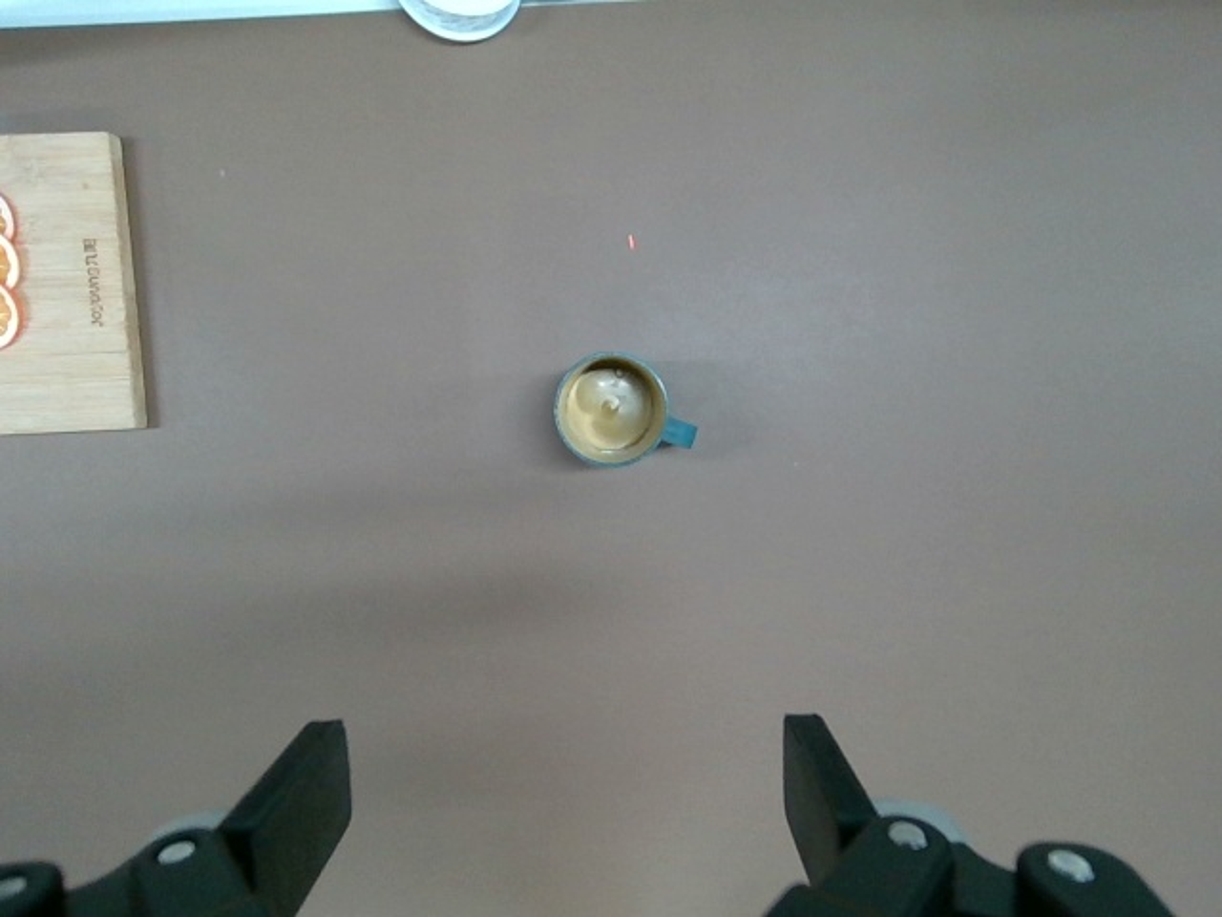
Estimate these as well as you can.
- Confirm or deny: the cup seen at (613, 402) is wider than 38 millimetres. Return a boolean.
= true
